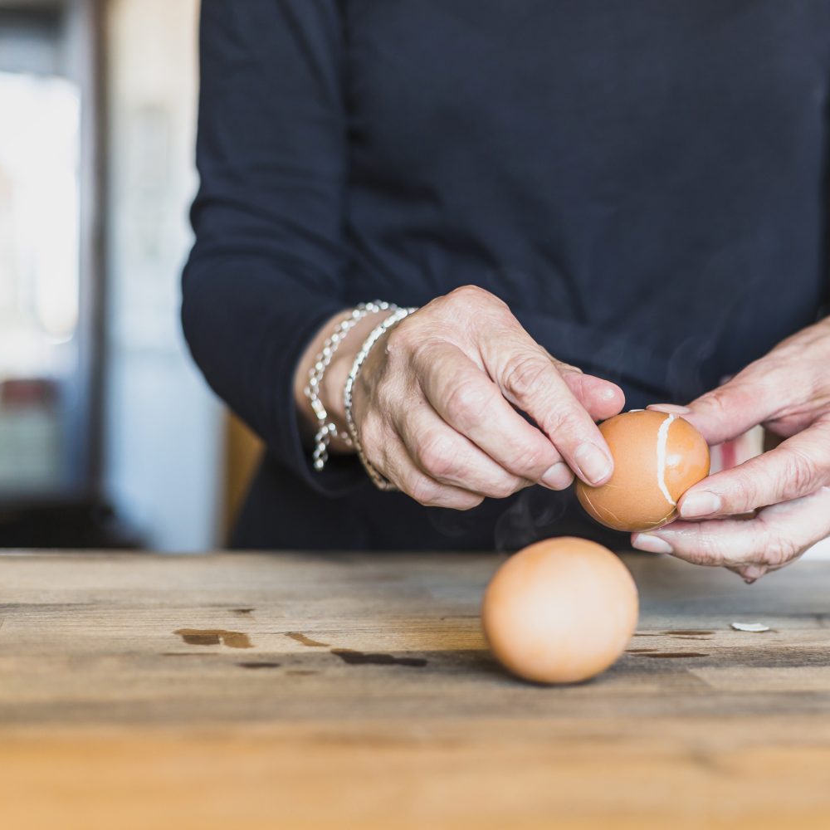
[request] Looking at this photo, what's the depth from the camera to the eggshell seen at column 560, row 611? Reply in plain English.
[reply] From where the picture was taken, the eggshell seen at column 560, row 611 is about 51.1 centimeters away.
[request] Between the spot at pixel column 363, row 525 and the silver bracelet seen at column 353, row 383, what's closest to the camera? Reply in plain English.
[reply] Measured from the camera, the closer of the spot at pixel column 363, row 525 and the silver bracelet seen at column 353, row 383 is the silver bracelet seen at column 353, row 383.
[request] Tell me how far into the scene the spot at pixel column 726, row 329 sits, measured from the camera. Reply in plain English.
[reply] The camera sees the spot at pixel column 726, row 329 at a depth of 74.5 centimeters.
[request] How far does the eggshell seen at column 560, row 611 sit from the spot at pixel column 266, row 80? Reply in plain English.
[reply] Going straight from the spot at pixel column 266, row 80 to the eggshell seen at column 560, row 611 covers 29.9 centimeters.
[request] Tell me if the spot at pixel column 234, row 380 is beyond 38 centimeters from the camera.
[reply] yes
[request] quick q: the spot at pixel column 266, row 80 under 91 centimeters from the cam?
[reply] yes
